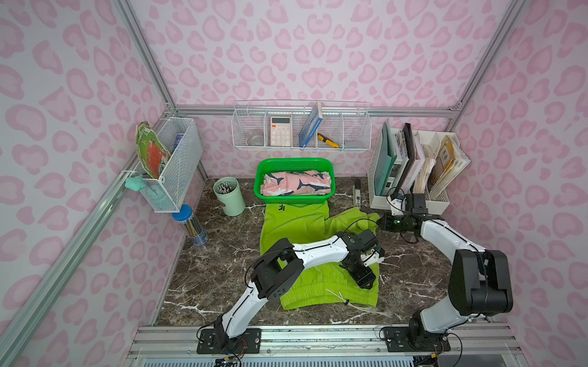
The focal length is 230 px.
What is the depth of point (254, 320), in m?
0.794
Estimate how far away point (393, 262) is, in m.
0.925
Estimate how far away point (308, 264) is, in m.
0.552
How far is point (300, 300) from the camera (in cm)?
82.2
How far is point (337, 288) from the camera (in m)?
0.847
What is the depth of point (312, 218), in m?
1.040
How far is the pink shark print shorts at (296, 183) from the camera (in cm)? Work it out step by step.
Actual size ≈ 10.5 cm
Endpoints: (295, 171), (296, 195)
Size in pixels = √((296 − 295)² + (195 − 171)²) = 24 px
Distance from the camera = focal length × actual size ÷ size in pixels = 230 × 10.5 ÷ 24 = 100.6 cm
